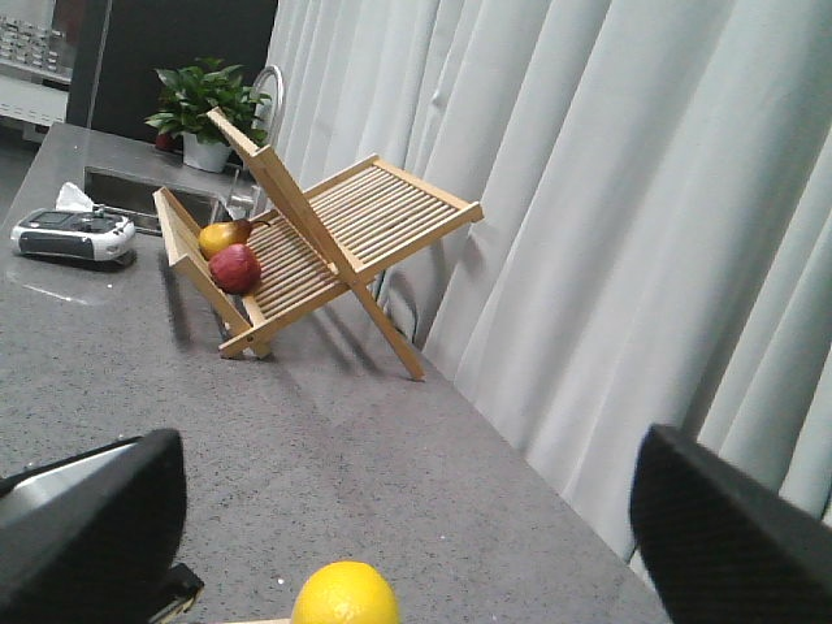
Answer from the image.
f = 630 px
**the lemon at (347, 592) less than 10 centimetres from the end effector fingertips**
No.

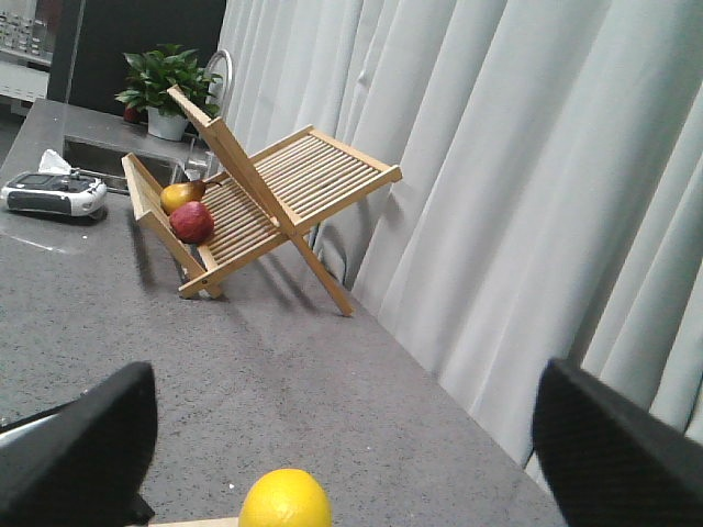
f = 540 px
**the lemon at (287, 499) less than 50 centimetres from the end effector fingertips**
Yes.

